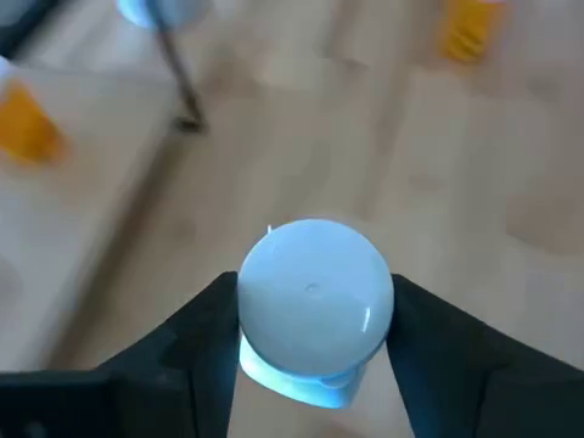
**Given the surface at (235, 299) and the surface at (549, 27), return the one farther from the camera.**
It's the surface at (549, 27).

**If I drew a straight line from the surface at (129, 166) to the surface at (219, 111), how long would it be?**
About 10.8 cm, straight-line.

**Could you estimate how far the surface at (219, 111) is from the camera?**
The surface at (219, 111) sits about 34.2 cm away.

